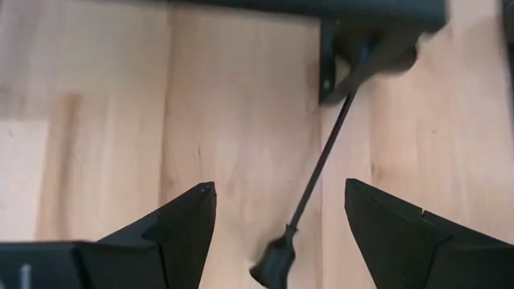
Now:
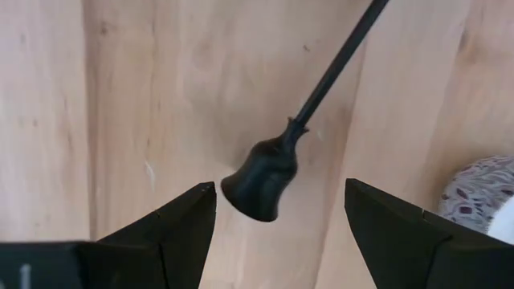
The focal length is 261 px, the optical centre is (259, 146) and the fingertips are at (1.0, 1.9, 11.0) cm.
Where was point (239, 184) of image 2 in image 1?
[262, 267]
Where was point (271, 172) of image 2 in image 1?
[280, 257]
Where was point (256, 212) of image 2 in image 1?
[274, 284]
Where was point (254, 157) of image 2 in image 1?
[269, 251]
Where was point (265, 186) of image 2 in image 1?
[278, 267]
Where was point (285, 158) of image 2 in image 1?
[287, 250]
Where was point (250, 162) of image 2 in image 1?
[266, 254]
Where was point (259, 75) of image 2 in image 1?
[263, 200]
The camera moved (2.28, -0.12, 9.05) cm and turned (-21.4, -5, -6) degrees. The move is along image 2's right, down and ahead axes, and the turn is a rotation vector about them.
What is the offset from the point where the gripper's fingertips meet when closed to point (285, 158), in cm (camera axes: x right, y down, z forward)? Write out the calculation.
Match in image 1: (287, 250)
Lens distortion: small
With the camera's turn undone = (287, 250) rotated by (21.4, 5, 6) degrees = (302, 151)
Shift in x = 302 - 285 = 17 px
Pixels from centre = 302 - 259 = 43 px
Depth = (focal length * move right - pixels from centre * move ahead) / shift = (261 * 2.28 - 43 * 9.05) / 17 = (595.08 - 389.15) / 17 = 205.93 / 17 = 12.1 cm
Right of the camera = (x - centre x) * depth / focal length = (285 - 259) * 12.1 / 261 = 1.2 cm
Down from the camera = (y - centre y) * depth / focal length = (158 - 146) * 12.1 / 261 = 0.6 cm
From the fingertips = (right, down, depth) - fingertips = (1.2, 0.6, 12.1) - (1.0, 1.9, 11.0) = (0.2, -1.3, 1.1) cm
Would closing now pinch that exact spot? no
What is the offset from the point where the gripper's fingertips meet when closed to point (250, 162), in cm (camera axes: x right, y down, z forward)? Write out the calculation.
Match in image 1: (266, 254)
Lens distortion: small
With the camera's turn undone = (266, 254) rotated by (21.4, 5, 6) degrees = (282, 153)
Shift in x = 282 - 250 = 32 px
Pixels from centre = 282 - 259 = 23 px
Depth = (focal length * move right - pixels from centre * move ahead) / shift = (261 * 2.28 - 23 * 9.05) / 32 = (595.08 - 208.15) / 32 = 386.93 / 32 = 12.1 cm
Right of the camera = (x - centre x) * depth / focal length = (250 - 259) * 12.1 / 261 = -0.4 cm
Down from the camera = (y - centre y) * depth / focal length = (162 - 146) * 12.1 / 261 = 0.7 cm
From the fingertips = (right, down, depth) - fingertips = (-0.4, 0.7, 12.1) - (1.0, 1.9, 11.0) = (-1.4, -1.2, 1.1) cm
Would closing now pinch that exact spot? maybe
